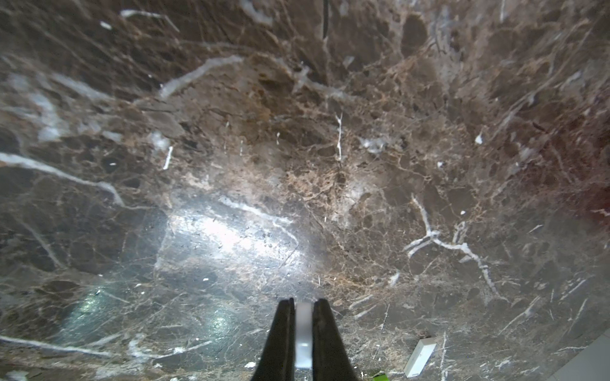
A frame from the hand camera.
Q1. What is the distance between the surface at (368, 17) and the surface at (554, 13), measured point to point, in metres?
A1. 0.119 m

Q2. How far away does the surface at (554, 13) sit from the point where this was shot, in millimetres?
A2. 125 mm

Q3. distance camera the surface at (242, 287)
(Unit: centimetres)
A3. 15.5 cm

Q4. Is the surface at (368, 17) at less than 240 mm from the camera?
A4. yes

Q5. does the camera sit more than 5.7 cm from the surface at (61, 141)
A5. yes

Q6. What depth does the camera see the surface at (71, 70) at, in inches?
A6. 3.5 in

